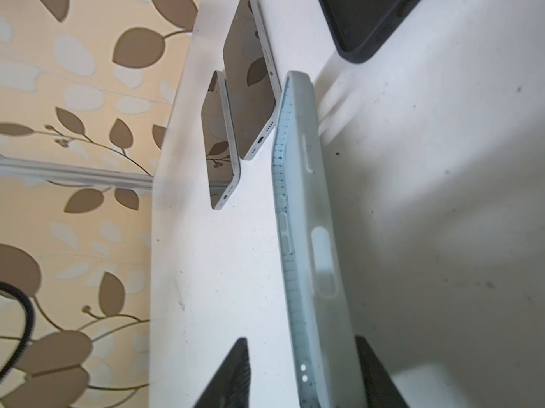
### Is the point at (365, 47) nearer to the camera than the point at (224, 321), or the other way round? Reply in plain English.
The point at (365, 47), I think.

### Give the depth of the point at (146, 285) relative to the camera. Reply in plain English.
I'd estimate 0.792 m.

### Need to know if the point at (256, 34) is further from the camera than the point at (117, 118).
No.

